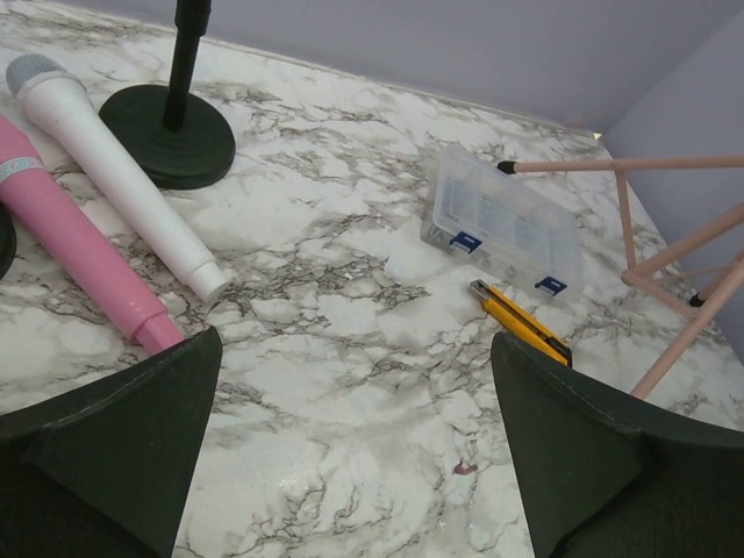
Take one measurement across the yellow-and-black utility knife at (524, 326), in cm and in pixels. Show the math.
Physical size ≈ 13.9 cm
Opposite edges: (471, 285), (571, 363)
Size in pixels = √((571 − 471)² + (363 − 285)²) = 127 px
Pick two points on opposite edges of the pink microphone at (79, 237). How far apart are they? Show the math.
Physical size ≈ 3.1 cm
Opposite edges: (55, 257), (93, 226)
Size in pixels = √((93 − 55)² + (257 − 226)²) = 49 px
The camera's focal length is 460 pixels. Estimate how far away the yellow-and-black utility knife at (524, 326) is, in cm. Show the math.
Distance from the camera = focal length × physical size / size in pixels = 460 × 13.9 / 127 = 50.3 cm
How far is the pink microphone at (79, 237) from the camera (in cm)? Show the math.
Distance from the camera = focal length × physical size / size in pixels = 460 × 3.1 / 49 = 29.1 cm
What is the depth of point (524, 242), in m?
0.518
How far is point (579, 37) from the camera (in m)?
0.689
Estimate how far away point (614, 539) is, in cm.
7.5
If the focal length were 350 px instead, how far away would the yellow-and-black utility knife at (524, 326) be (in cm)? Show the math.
Distance from the camera = focal length × physical size / size in pixels = 350 × 13.9 / 127 = 38.3 cm
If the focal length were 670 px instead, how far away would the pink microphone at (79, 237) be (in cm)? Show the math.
Distance from the camera = focal length × physical size / size in pixels = 670 × 3.1 / 49 = 42.4 cm
